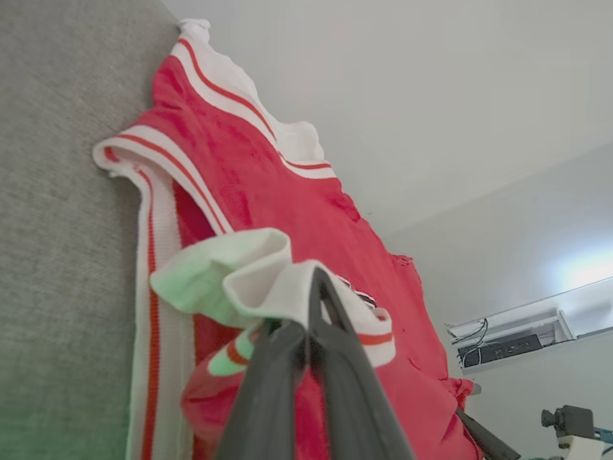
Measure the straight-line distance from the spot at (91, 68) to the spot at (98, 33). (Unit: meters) 0.022 meters
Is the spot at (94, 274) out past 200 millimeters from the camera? no
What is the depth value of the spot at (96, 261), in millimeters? 105 millimeters
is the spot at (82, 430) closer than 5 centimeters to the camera no
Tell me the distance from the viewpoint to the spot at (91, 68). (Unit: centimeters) 13.3 centimeters
